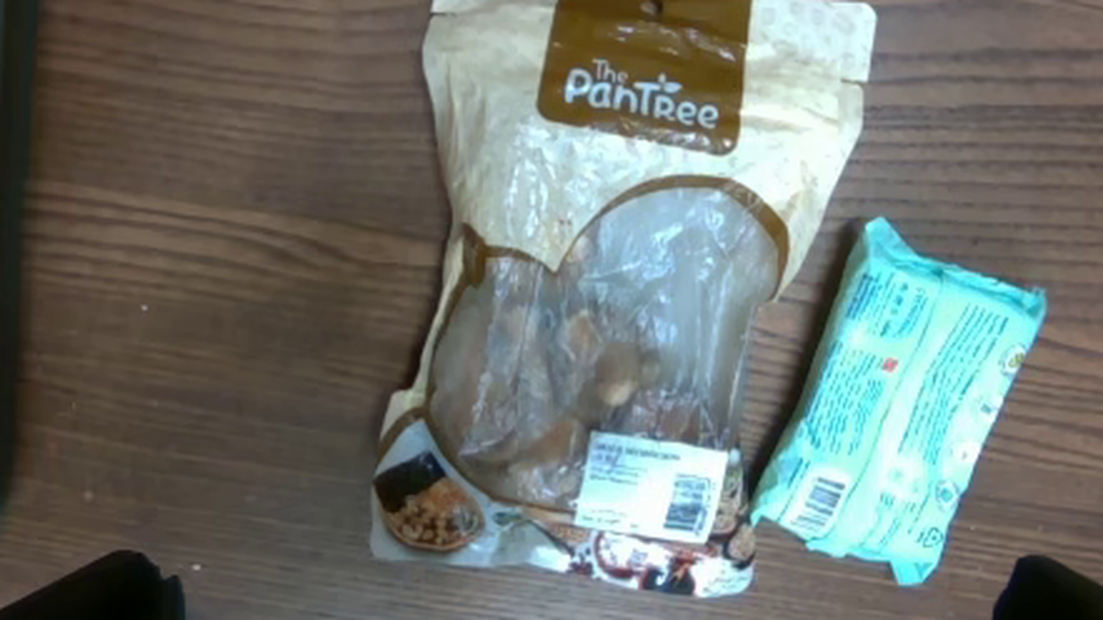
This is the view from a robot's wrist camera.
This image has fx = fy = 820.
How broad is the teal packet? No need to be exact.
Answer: Edge to edge, the teal packet spans 71 millimeters.
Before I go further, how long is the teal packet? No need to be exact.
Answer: A ruler laid along the teal packet would read about 117 millimeters.
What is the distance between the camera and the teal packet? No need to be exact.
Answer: The estimated depth of the teal packet from the camera is 292 millimeters.
